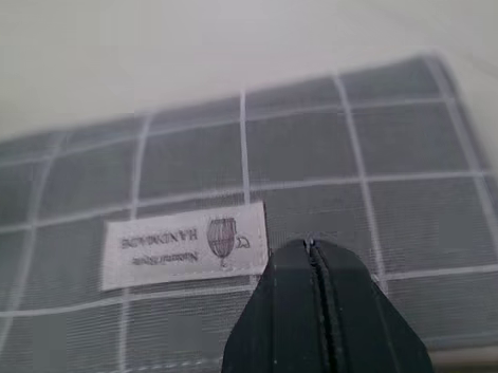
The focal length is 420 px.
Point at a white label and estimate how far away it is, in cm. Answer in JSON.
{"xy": [211, 242], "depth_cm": 13.8}
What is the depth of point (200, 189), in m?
0.152
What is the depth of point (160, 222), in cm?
14.5
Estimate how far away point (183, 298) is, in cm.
13.1
